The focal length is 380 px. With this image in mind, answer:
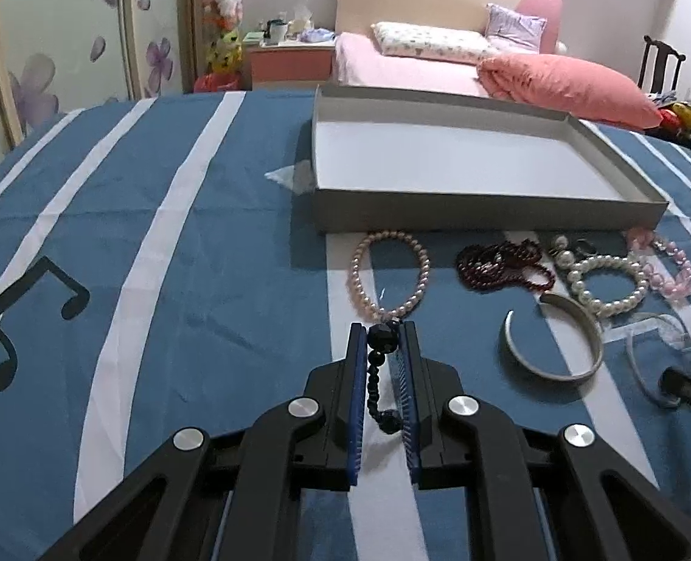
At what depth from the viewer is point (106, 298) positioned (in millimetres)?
197

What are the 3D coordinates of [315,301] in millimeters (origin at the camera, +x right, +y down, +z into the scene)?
(-16, 12, 207)

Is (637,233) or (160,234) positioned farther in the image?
(637,233)

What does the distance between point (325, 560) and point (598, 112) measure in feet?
4.906

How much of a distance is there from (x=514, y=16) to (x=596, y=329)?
7.659 feet

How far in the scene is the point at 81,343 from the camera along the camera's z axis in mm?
174

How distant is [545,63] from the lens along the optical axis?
108.6 centimetres

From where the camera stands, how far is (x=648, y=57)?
1640 mm

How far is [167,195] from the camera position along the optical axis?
0.267 metres

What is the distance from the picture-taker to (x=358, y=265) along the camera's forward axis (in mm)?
228

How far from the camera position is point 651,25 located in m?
1.687

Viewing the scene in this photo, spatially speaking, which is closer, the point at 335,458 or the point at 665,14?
the point at 335,458

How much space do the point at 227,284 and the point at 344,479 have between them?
6.49 inches

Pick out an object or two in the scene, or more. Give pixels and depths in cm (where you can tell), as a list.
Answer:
- black bead bracelet [382, 340]
- pink pearl bracelet [388, 281]
- pink crystal bracelet [667, 265]
- grey tray [475, 217]: 24.2 cm
- white pearl bracelet [606, 284]
- wide silver cuff [555, 344]: 19.0 cm

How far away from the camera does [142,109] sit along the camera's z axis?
39.1 cm

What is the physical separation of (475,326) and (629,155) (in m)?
0.429

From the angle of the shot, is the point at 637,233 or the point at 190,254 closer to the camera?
the point at 190,254

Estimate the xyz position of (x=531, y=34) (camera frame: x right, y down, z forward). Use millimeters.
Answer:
(1125, -1497, 1725)
